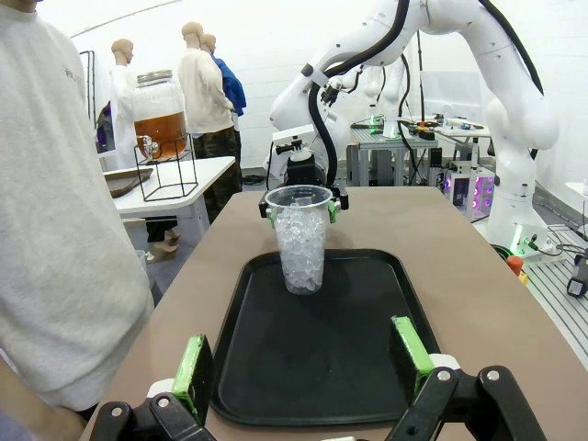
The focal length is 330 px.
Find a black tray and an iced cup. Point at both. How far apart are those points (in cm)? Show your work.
Black tray: at (303, 360), depth ≈ 37.6 cm
Iced cup: at (303, 216), depth ≈ 42.9 cm
Difference across the image ≈ 17.3 cm
Depth difference = 42.9 - 37.6 = 5.3 cm
Total distance = √(difference across the image² + depth difference²) = √(17.3² + 5.3²) = 18.1 cm
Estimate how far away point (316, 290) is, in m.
0.499
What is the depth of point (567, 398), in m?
0.259
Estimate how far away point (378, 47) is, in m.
0.476
